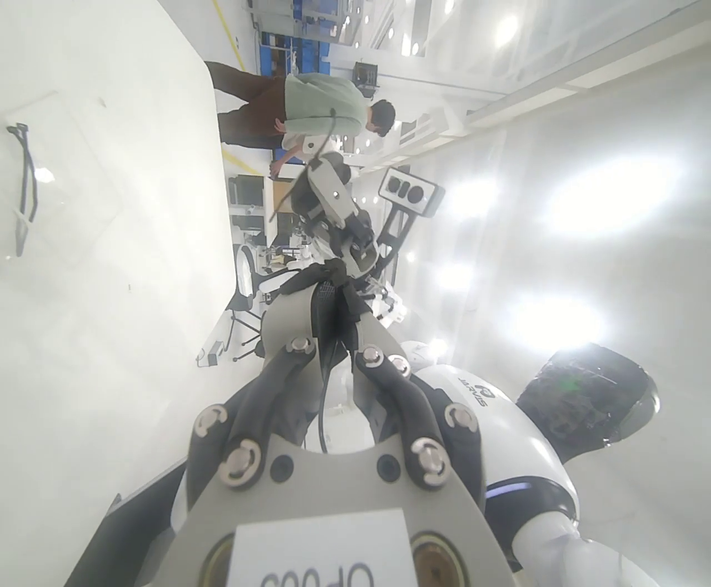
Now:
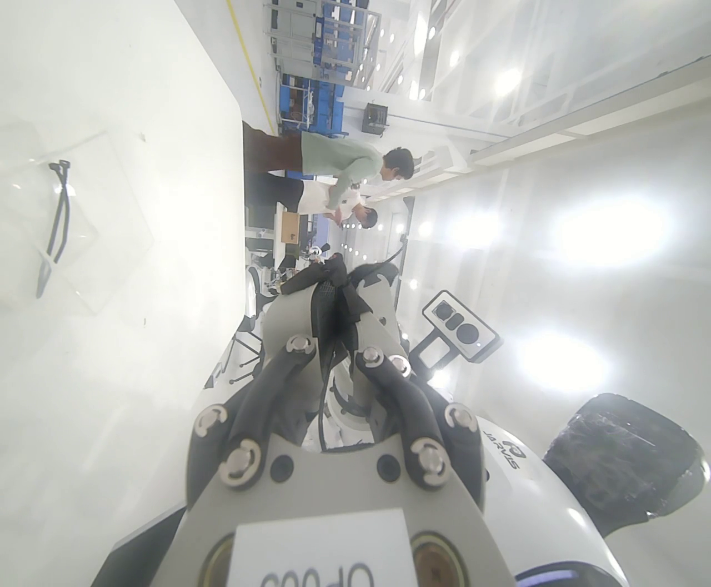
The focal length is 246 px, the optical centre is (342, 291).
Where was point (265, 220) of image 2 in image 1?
[253, 196]
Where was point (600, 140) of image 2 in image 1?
[603, 92]
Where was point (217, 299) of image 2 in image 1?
[204, 271]
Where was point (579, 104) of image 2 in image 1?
[582, 52]
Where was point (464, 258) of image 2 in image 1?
[461, 227]
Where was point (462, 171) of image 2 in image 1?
[458, 134]
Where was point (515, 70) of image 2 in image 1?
[514, 17]
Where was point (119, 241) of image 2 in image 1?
[91, 207]
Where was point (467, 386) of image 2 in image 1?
[464, 354]
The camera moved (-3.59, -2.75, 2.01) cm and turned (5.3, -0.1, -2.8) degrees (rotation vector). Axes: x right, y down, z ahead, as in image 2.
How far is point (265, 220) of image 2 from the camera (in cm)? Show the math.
Match in image 1: (253, 196)
Lens distortion: small
Corrected for the turn = (253, 196) rotated by (-5.3, 0.1, 2.8) degrees = (260, 217)
Disparity in x = 260 − 265 = -5 px, too small to triangulate
Depth ≈ 254.6 cm
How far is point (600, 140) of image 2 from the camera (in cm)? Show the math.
Match in image 1: (603, 92)
Lens distortion: small
Corrected for the turn = (603, 92) rotated by (-5.3, 0.1, 2.8) degrees = (596, 139)
Disparity in x = 596 − 600 = -4 px, too small to triangulate
Depth ≈ 309.7 cm
